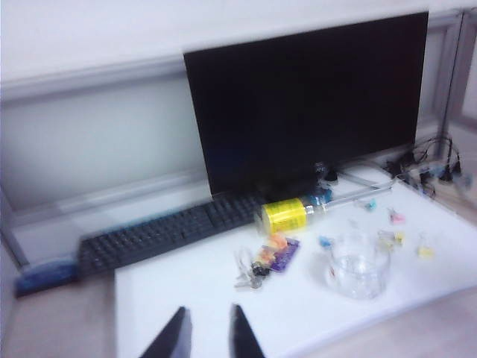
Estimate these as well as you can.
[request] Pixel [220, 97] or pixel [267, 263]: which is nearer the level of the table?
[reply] pixel [267, 263]
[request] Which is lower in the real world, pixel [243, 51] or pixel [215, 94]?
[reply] pixel [215, 94]
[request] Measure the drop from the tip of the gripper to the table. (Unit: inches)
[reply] 16.2 in
